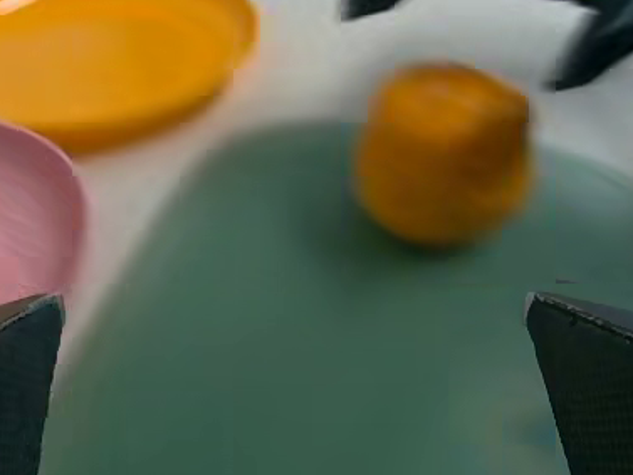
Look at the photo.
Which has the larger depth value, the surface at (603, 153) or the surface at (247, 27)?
surface at (247, 27)
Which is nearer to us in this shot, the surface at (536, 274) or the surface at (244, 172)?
surface at (536, 274)
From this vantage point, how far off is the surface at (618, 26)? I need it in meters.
0.204
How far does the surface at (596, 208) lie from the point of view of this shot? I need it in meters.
0.291
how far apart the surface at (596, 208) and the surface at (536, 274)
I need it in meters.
0.051
